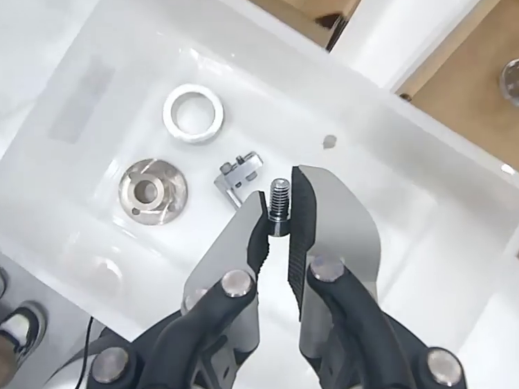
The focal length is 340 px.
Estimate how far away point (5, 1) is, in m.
0.281
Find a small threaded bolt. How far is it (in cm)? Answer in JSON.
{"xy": [277, 214], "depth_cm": 11.1}
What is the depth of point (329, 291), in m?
0.080
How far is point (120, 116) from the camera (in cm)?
27.2
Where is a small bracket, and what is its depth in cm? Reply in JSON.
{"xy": [237, 174], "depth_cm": 26.9}
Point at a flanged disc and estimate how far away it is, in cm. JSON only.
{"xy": [152, 189], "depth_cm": 27.3}
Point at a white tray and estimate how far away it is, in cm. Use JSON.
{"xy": [481, 200], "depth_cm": 23.3}
